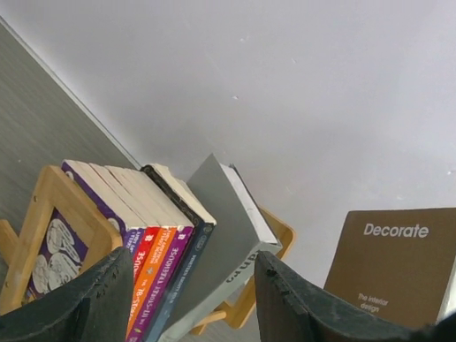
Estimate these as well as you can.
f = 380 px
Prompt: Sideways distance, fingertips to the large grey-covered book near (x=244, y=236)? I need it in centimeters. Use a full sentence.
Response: The lateral shift required before the jaws line up with the large grey-covered book near (x=244, y=236) is 5.3 centimeters right.

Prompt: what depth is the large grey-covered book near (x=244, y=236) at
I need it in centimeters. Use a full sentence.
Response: From the lens, the large grey-covered book near (x=244, y=236) is about 42.7 centimeters away.

